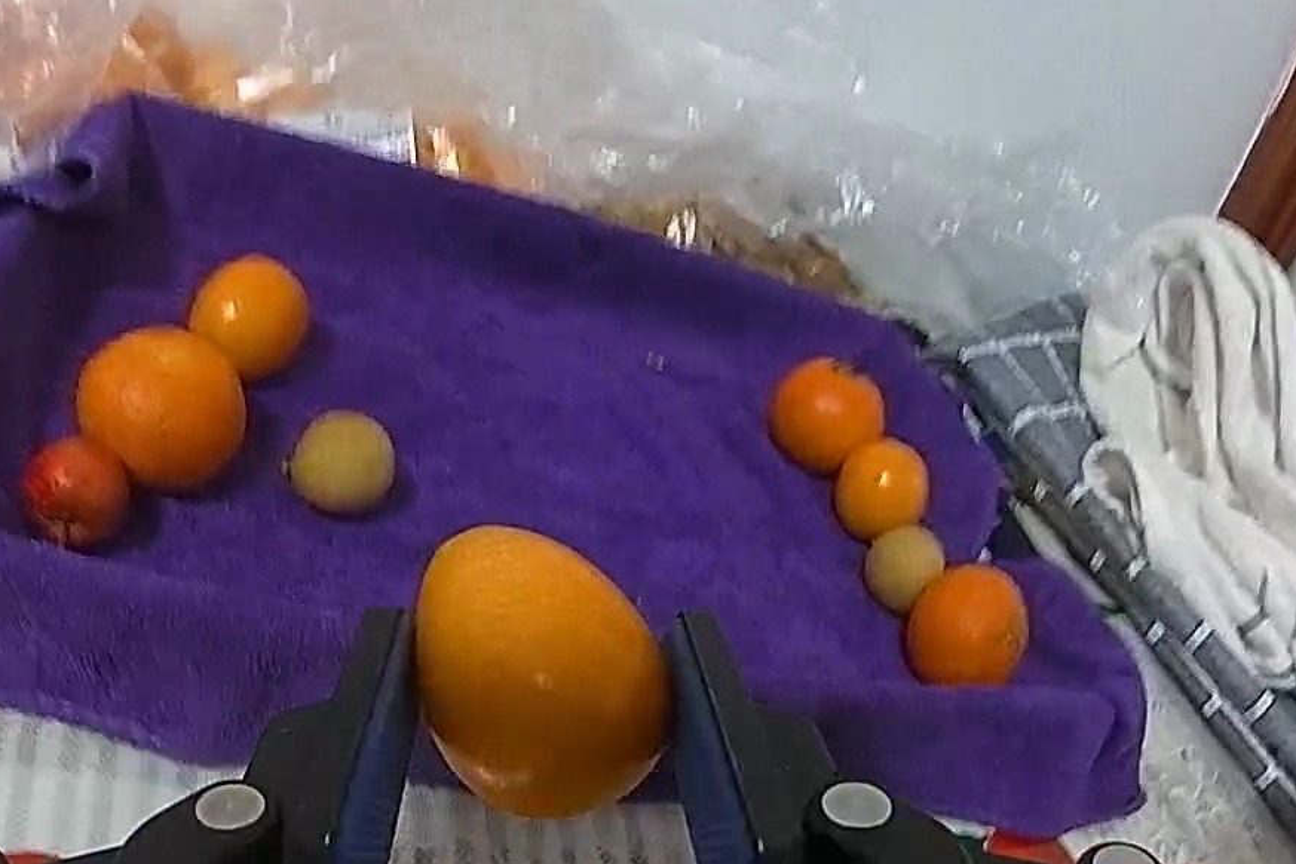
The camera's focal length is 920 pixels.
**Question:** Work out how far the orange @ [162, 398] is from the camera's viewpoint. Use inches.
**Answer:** 7.5 in.

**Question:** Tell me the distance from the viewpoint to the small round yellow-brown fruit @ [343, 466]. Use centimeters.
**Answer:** 20.9 cm.

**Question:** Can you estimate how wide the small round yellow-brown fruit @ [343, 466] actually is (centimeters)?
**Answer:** 2.4 cm.

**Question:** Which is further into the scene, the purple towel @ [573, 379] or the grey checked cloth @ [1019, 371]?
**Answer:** The grey checked cloth.

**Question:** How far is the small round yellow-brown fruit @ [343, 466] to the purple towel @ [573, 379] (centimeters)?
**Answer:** 11.5 cm.

